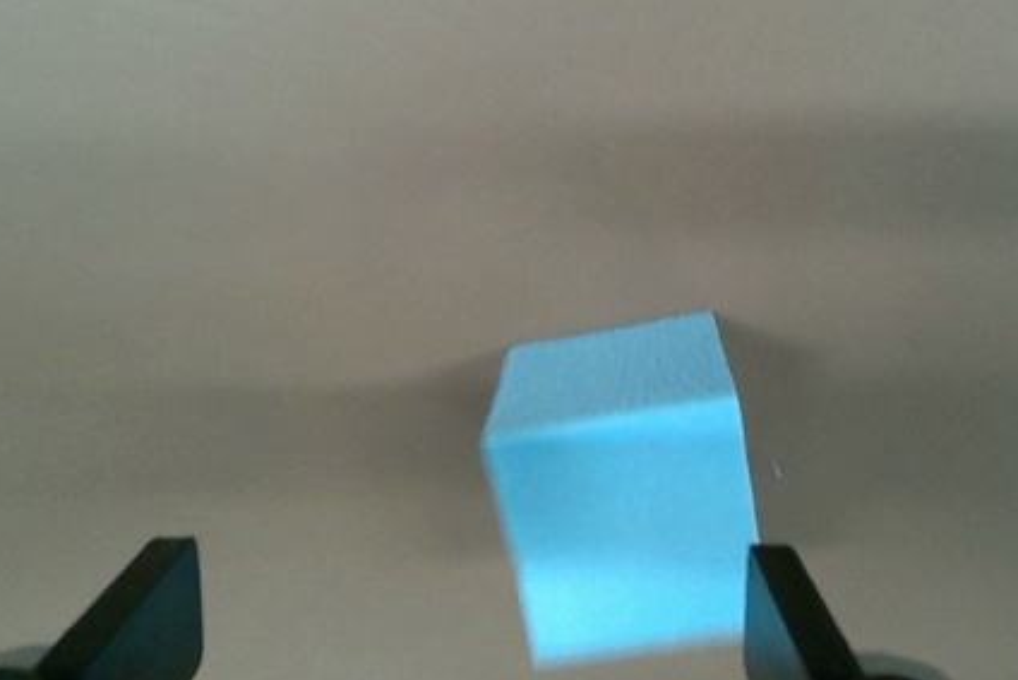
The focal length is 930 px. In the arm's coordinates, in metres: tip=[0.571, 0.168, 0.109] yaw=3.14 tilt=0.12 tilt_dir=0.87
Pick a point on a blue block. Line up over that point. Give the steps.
Blue block: pixel (625, 488)
Where the gripper would land: (510, 449)
Gap right in the picture: about 0.026 m
Gap up in the picture: about -0.009 m
Picture right, in the arm's axes = (cos(yaw), sin(yaw)) = (cos(3.14), sin(3.14)) = (-1.000, 0.002)
Picture up, in the arm's axes = (-sin(yaw), cos(yaw)) = (-0.002, -1.000)
Move = gap right * picture right + gap up * picture up = 0.026 * (-1.000, 0.002) + (-0.009) * (-0.002, -1.000) = (-0.026, 0.009) m
Goal = tip + move = (0.571, 0.168) + (-0.026, 0.009) = (0.545, 0.177) m
Distance to move = sqrt((-0.026)^2 + 0.009^2) = 0.028 m
Lined up to begin with (within 0.02 m)? 0.028 >= 0.02, so no
